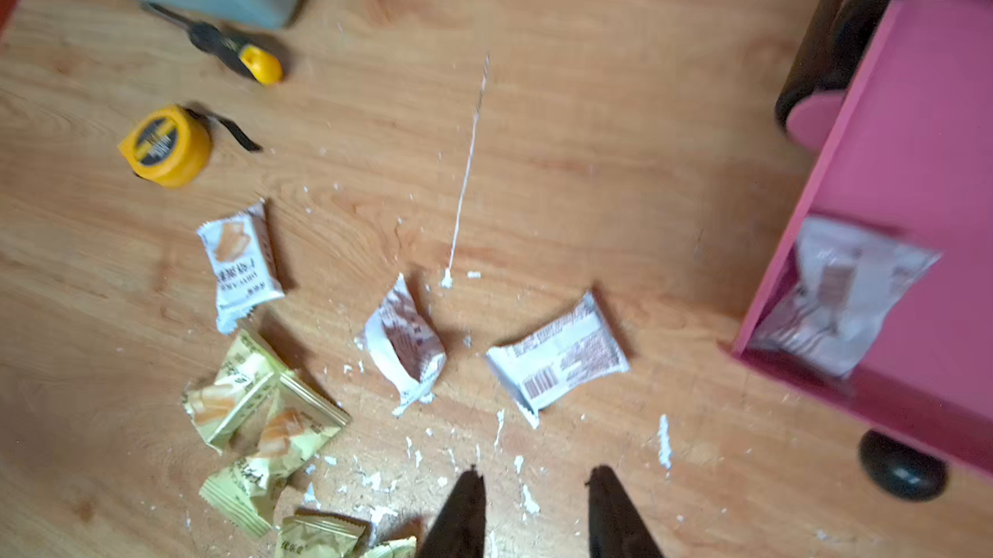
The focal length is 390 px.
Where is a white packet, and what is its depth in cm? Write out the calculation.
Location: (236, 237)
Edge pixels: (214, 273), (272, 260)
Span in pixels = √((272 − 214)² + (273 − 260)²) = 59 px
True span ≈ 4.1 cm
Distance from the camera = focal length × true span / span in pixels = 390 × 4.1 / 59 = 27.1 cm
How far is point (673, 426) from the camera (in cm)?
23.6
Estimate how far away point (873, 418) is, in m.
0.168
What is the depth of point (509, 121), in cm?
29.5
